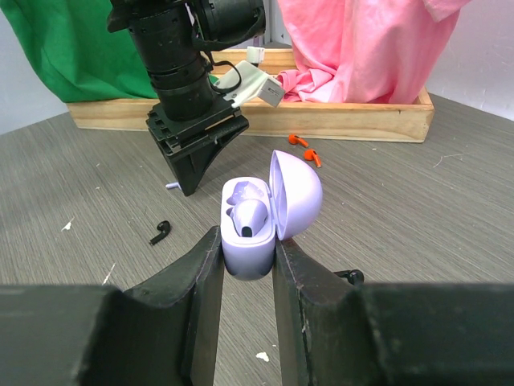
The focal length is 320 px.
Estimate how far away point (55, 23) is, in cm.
43.1
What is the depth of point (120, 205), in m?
0.40
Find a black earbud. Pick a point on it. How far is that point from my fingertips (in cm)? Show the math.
Where the fingertips would meet: pixel (248, 234), depth ≈ 14.9 cm
Black earbud: pixel (165, 227), depth ≈ 35.8 cm
Forward = object depth - fingertip depth = 35.8 - 14.9 = 20.9 cm
Right of the fingertips ≈ -9.7 cm
Down from the fingertips ≈ 1.7 cm
Straight-line distance = sqrt(forward^2 + right^2 + down^2) = sqrt(20.9^2 + (-9.7)^2 + 1.7^2) = 23.1 cm
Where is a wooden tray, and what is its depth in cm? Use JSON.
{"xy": [334, 121], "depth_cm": 44.9}
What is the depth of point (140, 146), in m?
0.49
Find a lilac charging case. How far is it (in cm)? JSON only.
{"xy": [291, 199], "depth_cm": 10.8}
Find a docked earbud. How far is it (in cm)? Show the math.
Pixel: (249, 215)
Edges: (244, 200), (256, 234)
Apparent size = sqrt((256 - 244)^2 + (234 - 200)^2) = 36 px
Physical size ≈ 1.4 cm
Distance from the camera = focal length * physical size / apparent size = 320 * 1.4 / 36 = 12.4 cm
